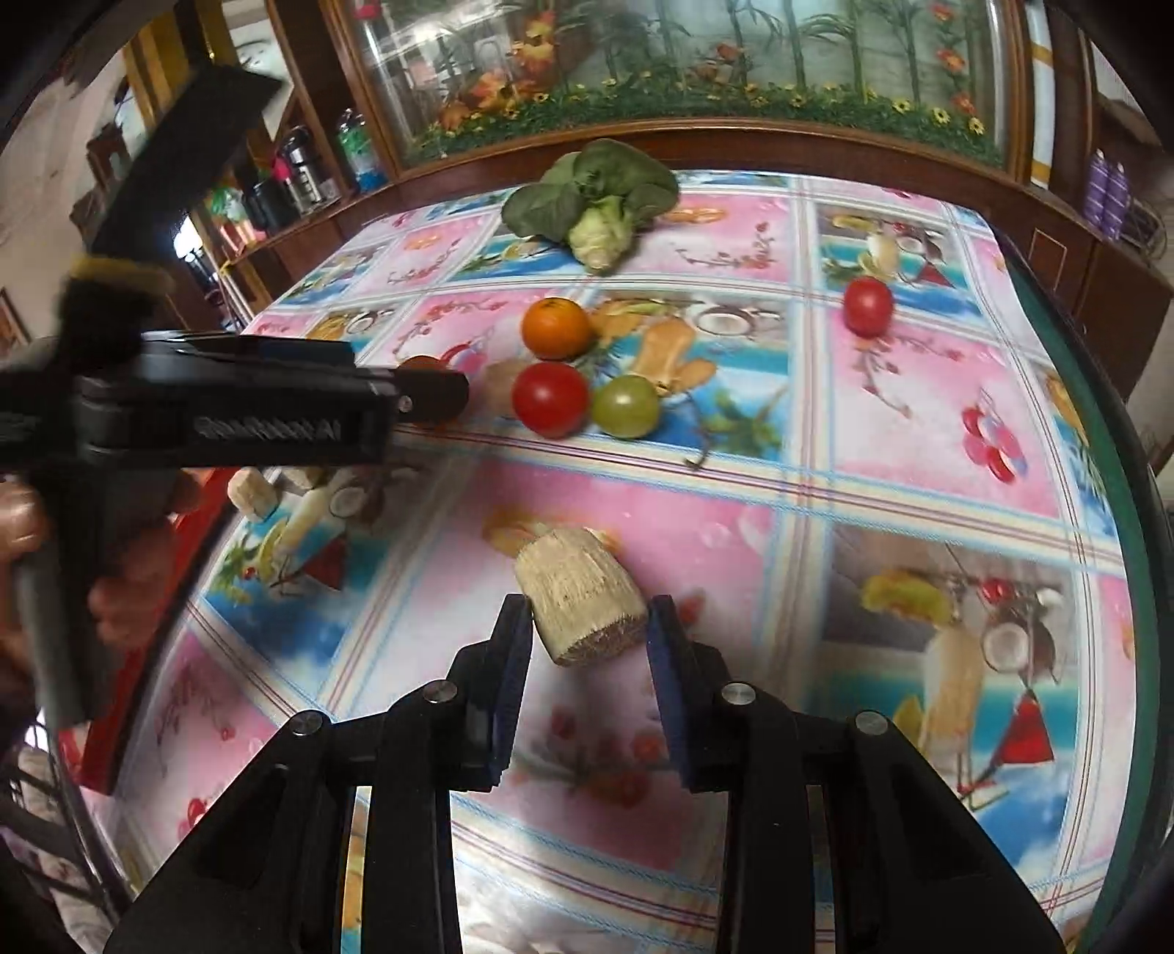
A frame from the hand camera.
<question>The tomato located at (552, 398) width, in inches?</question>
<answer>approx. 1.2 inches</answer>
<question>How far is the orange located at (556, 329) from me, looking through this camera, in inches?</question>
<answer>approx. 8.1 inches</answer>
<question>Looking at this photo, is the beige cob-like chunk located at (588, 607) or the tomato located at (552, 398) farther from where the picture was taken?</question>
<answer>the tomato</answer>
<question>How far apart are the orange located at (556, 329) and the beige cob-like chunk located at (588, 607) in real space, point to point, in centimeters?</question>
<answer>approx. 14.6 centimeters</answer>
